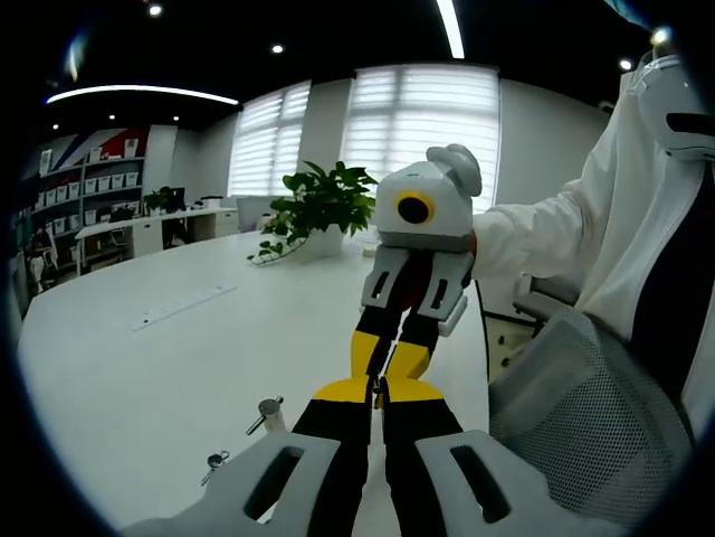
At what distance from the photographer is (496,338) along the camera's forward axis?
76.33 inches

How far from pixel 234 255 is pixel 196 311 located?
1.436 ft

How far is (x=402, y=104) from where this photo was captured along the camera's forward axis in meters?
2.17

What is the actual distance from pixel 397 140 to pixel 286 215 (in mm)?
2015

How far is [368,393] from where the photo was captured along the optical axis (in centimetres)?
9.5

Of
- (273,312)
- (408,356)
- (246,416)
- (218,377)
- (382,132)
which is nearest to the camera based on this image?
(408,356)

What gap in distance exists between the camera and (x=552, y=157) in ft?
5.52

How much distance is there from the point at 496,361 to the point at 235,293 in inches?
71.41

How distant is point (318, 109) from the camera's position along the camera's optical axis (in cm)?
247.4

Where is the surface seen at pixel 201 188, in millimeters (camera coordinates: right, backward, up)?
(-3537, -3718, 1753)

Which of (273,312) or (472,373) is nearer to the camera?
(472,373)

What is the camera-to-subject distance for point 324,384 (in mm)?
285

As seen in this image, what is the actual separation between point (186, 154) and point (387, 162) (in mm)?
4513

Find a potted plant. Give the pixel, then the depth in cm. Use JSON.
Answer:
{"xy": [320, 201], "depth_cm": 75.4}

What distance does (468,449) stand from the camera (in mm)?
50

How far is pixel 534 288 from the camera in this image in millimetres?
1840

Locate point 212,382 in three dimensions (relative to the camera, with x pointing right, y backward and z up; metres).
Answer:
(-0.211, -0.236, -0.142)

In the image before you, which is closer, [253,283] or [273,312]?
[273,312]
